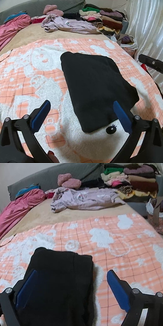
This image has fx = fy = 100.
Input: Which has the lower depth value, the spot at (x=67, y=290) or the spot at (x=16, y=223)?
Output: The spot at (x=67, y=290).
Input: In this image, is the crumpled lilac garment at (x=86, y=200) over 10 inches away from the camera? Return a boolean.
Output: True
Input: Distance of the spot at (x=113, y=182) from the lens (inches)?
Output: 45.2 inches.
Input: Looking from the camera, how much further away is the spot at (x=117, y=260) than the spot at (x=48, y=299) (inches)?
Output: 4.8 inches.
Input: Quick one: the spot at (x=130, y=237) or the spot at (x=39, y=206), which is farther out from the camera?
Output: The spot at (x=39, y=206).
